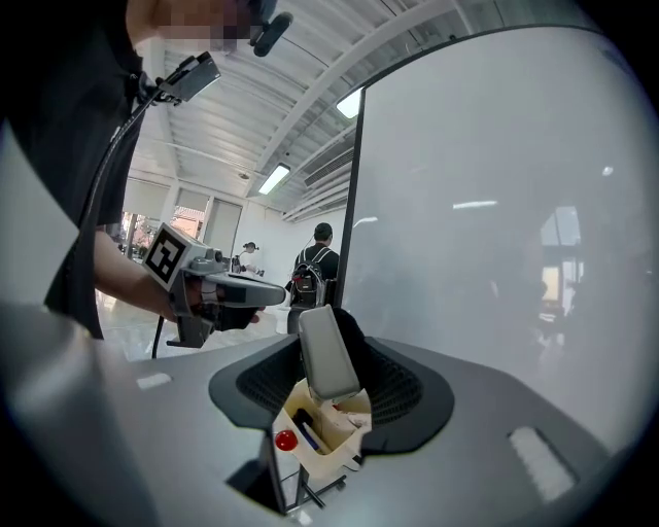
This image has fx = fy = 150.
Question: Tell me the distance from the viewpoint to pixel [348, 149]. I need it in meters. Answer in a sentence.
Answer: In camera coordinates, pixel [348, 149] has a depth of 1.896m.

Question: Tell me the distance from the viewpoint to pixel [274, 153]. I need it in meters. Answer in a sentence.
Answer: In camera coordinates, pixel [274, 153] has a depth of 2.290m.

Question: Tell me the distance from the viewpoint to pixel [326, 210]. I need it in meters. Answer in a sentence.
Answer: In camera coordinates, pixel [326, 210] has a depth of 3.697m.

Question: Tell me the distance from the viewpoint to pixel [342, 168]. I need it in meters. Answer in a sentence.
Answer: In camera coordinates, pixel [342, 168] has a depth of 2.202m.

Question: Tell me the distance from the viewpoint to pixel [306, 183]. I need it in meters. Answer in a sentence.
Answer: In camera coordinates, pixel [306, 183] has a depth of 2.877m.

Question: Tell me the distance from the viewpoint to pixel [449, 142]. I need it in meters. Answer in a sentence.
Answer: In camera coordinates, pixel [449, 142] has a depth of 0.156m.

